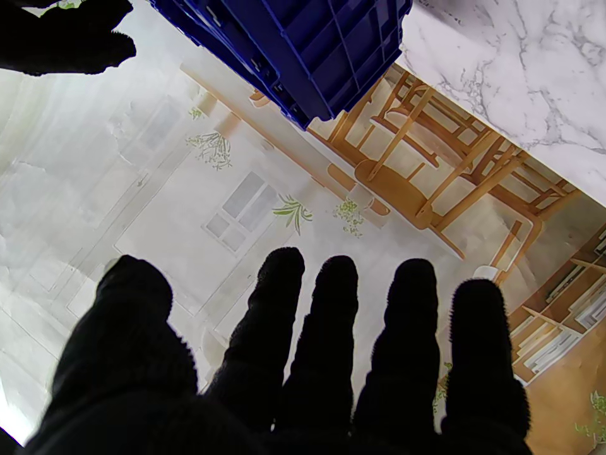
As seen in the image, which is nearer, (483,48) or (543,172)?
(483,48)

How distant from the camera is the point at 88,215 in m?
0.706

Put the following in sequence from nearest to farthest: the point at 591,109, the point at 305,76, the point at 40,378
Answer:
the point at 305,76 < the point at 591,109 < the point at 40,378

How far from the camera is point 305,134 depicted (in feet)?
2.266

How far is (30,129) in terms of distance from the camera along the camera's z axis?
0.719m

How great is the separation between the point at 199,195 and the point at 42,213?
13.41 inches

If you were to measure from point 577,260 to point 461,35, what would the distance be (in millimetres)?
510

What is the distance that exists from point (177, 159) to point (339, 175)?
12.85 inches

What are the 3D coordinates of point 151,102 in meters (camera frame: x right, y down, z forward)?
(-0.305, -0.251, 0.703)

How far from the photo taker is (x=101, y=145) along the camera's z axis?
710mm

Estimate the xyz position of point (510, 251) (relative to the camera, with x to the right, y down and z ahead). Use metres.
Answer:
(0.380, 0.045, 0.629)

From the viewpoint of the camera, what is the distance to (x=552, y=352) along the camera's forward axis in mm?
609

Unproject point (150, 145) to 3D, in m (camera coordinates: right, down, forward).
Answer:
(-0.309, -0.166, 0.704)

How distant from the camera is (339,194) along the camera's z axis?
67.8 cm

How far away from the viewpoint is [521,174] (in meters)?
0.608

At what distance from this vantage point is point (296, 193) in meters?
0.683

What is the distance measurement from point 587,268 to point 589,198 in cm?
12.2

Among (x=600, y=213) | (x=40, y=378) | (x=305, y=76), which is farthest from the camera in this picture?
(x=40, y=378)

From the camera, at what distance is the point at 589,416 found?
23.34 inches

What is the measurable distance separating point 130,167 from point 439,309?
0.676m

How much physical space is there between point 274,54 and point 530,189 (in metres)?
0.589

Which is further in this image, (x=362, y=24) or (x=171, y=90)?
(x=171, y=90)

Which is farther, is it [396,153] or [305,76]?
[396,153]
